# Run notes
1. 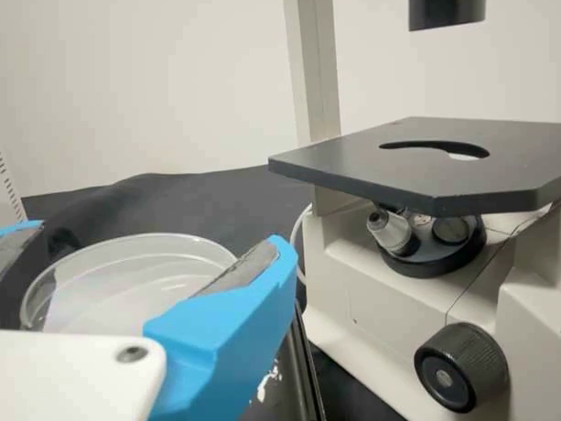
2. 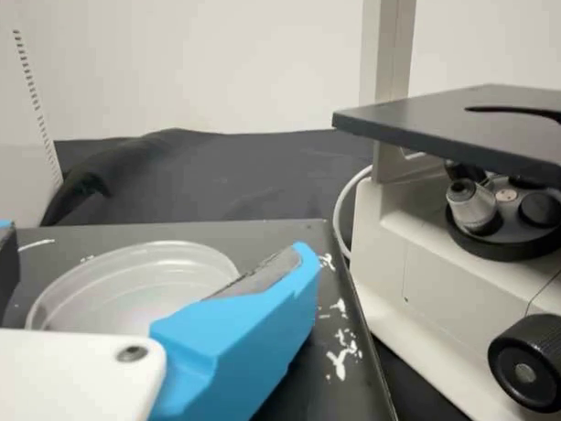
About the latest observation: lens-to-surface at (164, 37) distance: 119.1 centimeters
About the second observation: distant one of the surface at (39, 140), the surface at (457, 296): the surface at (39, 140)
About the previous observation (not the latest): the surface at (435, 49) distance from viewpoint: 104.2 centimeters
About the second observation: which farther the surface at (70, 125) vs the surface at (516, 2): the surface at (70, 125)
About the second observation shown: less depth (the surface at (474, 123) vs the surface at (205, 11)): the surface at (474, 123)
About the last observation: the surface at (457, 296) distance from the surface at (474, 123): 12.0 centimeters
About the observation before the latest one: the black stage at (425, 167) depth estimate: 25.0 centimeters
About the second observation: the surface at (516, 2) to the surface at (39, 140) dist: 108.4 centimeters
